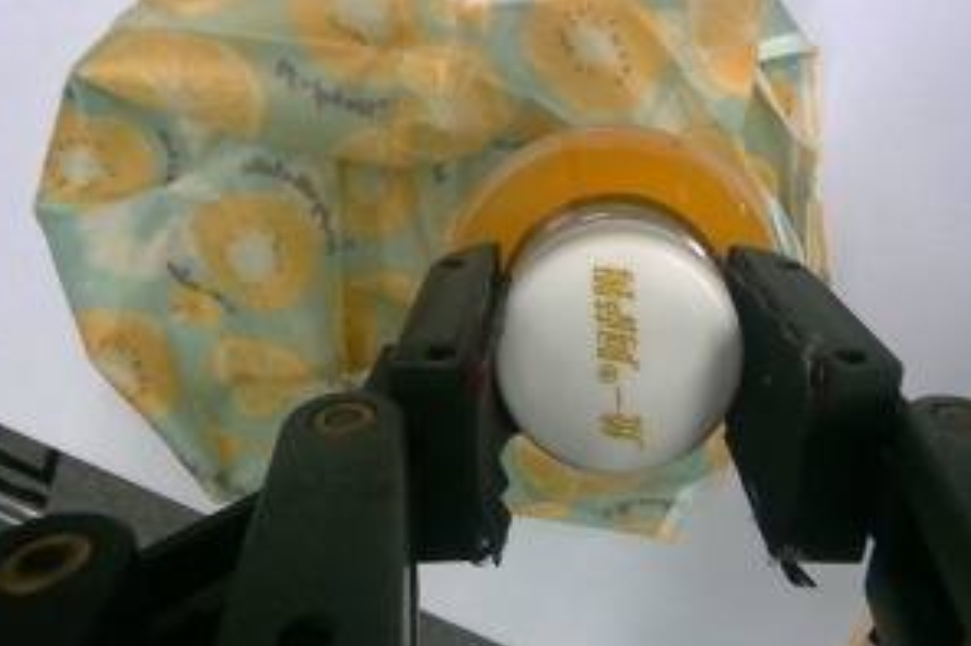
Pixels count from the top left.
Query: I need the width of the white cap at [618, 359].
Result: 3.0 cm
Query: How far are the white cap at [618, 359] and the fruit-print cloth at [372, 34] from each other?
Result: 17.9 cm
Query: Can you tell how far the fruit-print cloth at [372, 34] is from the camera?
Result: 23.1 cm
